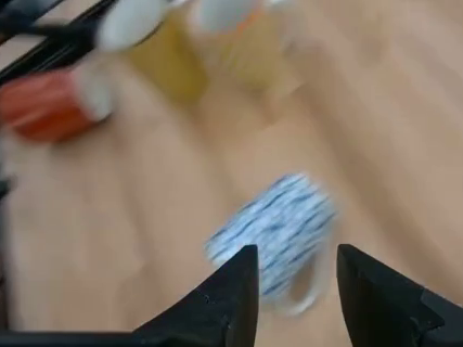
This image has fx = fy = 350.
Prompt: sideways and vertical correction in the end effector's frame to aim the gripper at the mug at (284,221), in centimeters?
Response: The gripper should go 0.2 centimeters right and 6.6 centimeters down.

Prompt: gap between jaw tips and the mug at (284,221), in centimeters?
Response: The mug at (284,221) is 18.6 centimeters away.

